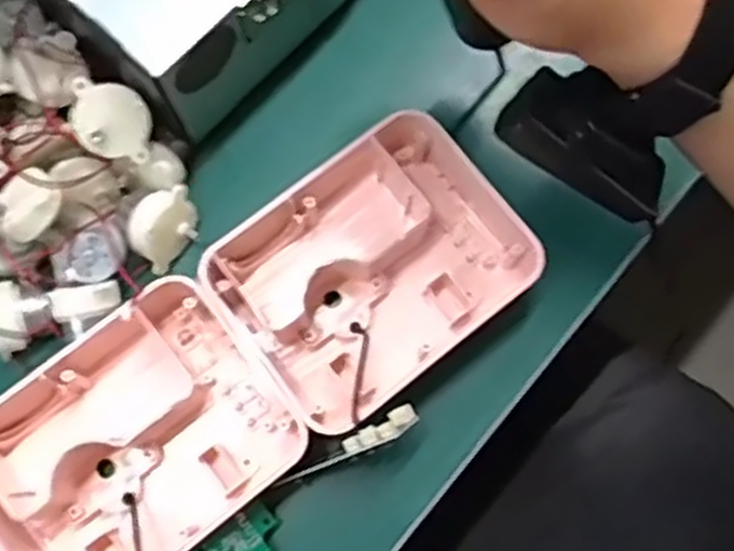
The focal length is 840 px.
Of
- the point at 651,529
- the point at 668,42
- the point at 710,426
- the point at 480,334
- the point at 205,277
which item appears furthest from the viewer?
the point at 710,426

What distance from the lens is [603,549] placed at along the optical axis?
0.488m

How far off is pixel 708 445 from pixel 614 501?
75 millimetres

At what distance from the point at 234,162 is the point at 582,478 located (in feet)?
0.921

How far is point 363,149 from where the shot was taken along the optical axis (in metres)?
0.381

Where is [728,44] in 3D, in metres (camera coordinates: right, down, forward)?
(0.122, -0.078, 0.284)

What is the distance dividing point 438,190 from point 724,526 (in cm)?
26.3

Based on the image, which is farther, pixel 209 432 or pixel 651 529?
pixel 651 529

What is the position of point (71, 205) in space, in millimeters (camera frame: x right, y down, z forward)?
(-133, -31, 381)

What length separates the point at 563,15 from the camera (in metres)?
0.265

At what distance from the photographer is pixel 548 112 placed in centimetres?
32.3

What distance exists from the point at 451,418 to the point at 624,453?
0.173 m

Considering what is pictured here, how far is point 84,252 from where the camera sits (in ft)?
1.244

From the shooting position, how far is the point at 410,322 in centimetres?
39.6

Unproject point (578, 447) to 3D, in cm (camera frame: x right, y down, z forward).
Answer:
(13.1, 10.7, 52.4)

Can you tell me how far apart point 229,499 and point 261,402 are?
1.77 inches

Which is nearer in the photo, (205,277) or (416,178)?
(205,277)

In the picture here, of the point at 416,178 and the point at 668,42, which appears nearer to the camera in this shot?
the point at 668,42

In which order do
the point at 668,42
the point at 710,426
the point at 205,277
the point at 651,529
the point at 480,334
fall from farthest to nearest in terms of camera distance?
the point at 710,426, the point at 651,529, the point at 480,334, the point at 205,277, the point at 668,42

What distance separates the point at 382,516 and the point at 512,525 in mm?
148

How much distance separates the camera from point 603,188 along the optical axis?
0.337m

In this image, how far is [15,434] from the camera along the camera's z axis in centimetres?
38.3

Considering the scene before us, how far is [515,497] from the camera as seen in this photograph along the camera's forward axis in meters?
0.516
